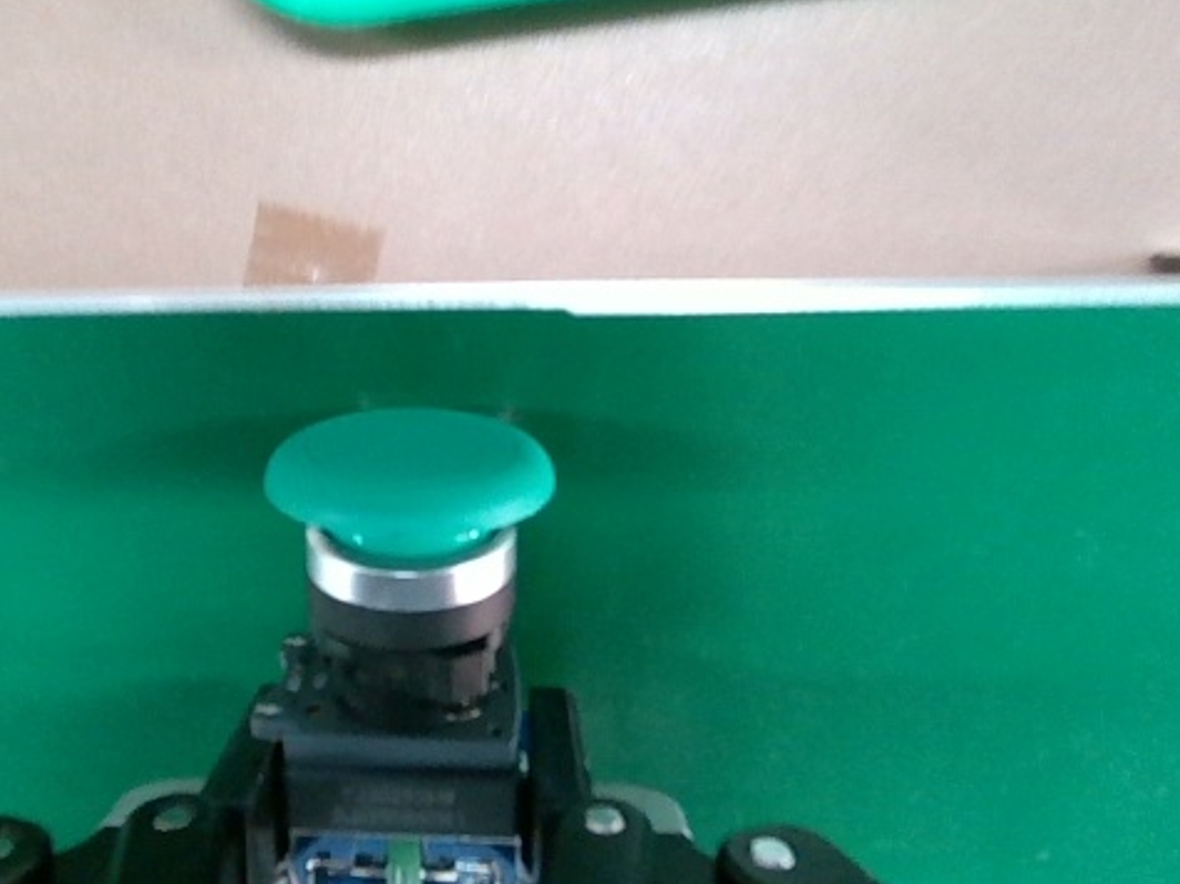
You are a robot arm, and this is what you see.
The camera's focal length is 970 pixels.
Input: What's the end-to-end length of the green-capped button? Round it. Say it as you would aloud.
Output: Four centimetres.
